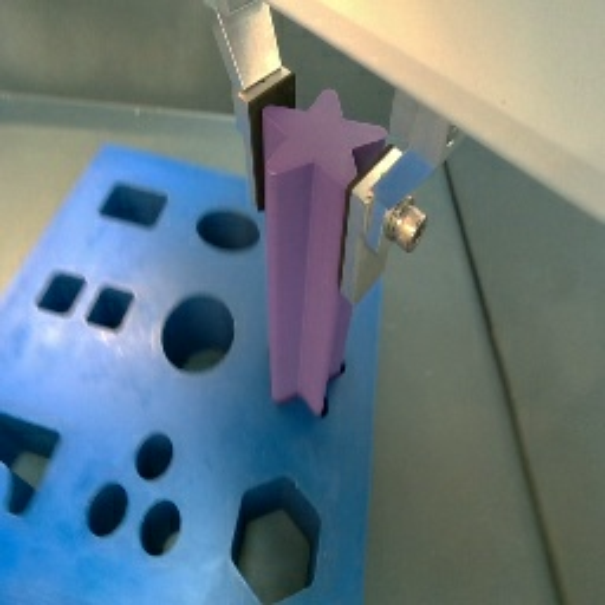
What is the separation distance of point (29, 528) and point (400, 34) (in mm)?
205

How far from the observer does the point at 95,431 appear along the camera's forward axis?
0.610 ft

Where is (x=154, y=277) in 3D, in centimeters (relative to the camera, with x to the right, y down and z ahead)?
(-9.0, -1.2, 23.4)

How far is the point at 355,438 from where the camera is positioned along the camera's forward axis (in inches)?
7.70

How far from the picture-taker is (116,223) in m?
0.254

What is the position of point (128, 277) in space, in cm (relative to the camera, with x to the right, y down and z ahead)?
(-10.6, -1.2, 23.3)

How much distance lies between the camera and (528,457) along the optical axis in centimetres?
24.4

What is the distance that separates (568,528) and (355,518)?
14.0cm

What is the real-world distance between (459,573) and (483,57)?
22.4 centimetres

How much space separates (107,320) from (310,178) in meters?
0.176

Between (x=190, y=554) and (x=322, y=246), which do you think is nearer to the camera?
(x=322, y=246)

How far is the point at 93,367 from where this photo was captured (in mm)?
202

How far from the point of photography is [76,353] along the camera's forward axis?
0.206 meters

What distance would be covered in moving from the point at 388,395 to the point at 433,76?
0.216 m

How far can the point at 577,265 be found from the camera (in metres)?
0.261

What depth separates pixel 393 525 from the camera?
0.225 metres

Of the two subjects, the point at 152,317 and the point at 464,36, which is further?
the point at 152,317

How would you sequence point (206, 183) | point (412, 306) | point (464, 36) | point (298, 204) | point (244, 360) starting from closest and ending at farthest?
1. point (464, 36)
2. point (298, 204)
3. point (244, 360)
4. point (206, 183)
5. point (412, 306)

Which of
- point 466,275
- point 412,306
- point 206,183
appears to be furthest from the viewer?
point 466,275

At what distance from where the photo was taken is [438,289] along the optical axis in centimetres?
31.5

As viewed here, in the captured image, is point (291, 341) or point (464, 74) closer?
point (464, 74)

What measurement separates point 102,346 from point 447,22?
206 millimetres

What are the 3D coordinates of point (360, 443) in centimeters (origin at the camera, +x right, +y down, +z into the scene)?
(3.4, 5.6, 19.5)
